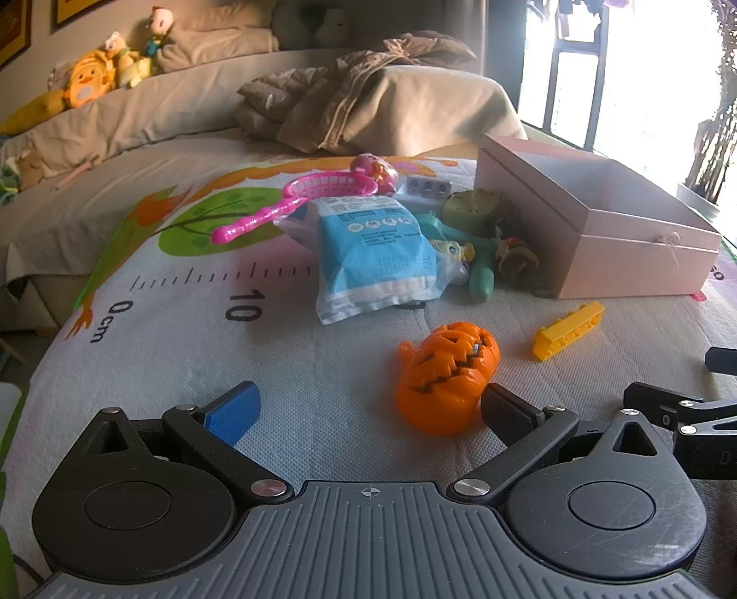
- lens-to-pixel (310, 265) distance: 0.236m.
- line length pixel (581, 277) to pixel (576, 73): 3.264m.
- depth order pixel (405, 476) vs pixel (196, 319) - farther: Pixel (196, 319).
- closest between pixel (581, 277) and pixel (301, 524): Pixel (301, 524).
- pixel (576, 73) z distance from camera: 2.119m.
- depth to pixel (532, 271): 0.216m.
